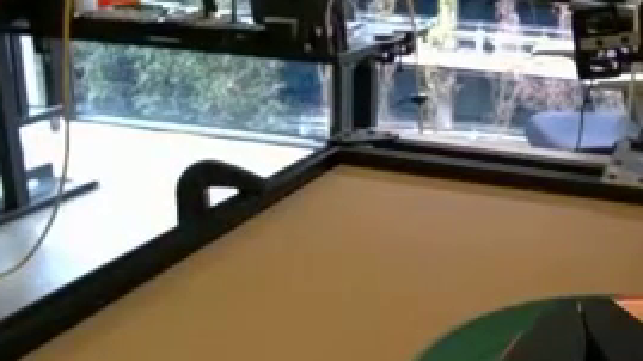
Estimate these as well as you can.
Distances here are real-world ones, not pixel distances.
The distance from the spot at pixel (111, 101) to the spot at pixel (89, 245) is 1.3 meters.
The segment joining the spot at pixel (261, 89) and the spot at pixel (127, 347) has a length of 3.1 meters.
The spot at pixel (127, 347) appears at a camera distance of 0.5 meters.
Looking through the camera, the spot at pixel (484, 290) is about 0.5 meters away.
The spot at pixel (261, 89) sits 3.6 meters from the camera.
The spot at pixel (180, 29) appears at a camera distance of 2.3 meters.
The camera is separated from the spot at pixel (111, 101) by 3.9 meters.
